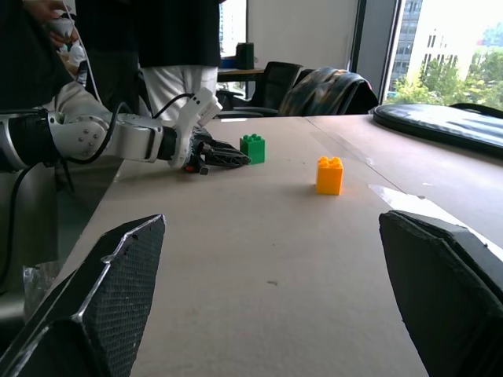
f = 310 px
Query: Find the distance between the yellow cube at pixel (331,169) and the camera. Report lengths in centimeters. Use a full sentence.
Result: The yellow cube at pixel (331,169) has a depth from the camera of 39.1 cm.
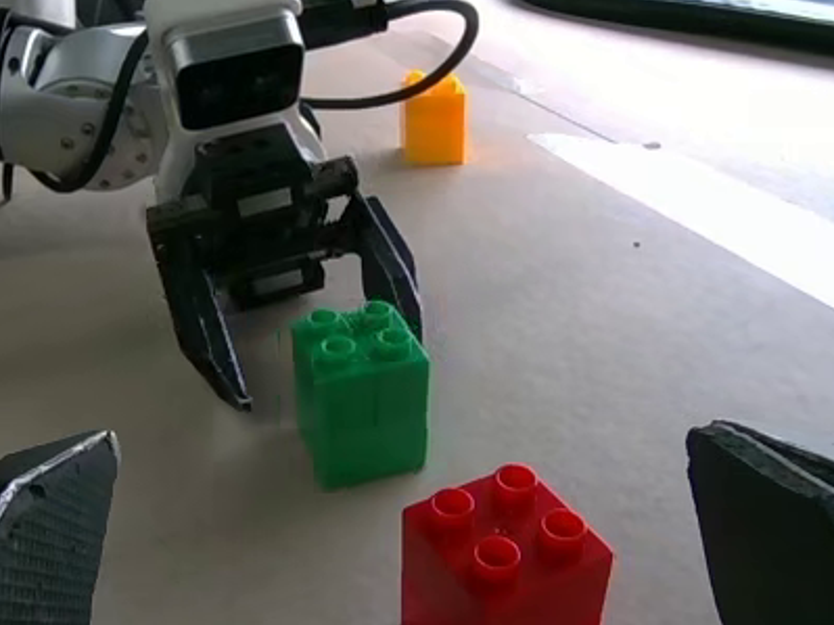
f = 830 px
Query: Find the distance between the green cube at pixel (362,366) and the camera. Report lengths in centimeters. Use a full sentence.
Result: The green cube at pixel (362,366) has a depth from the camera of 21.5 cm.
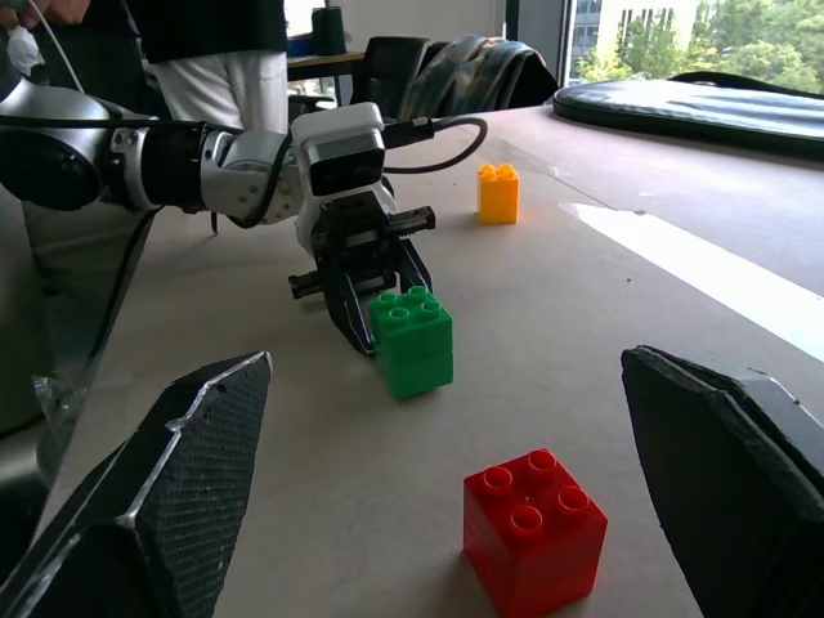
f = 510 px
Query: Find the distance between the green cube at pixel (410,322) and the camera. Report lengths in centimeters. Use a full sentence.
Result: The green cube at pixel (410,322) has a depth from the camera of 22.6 cm.
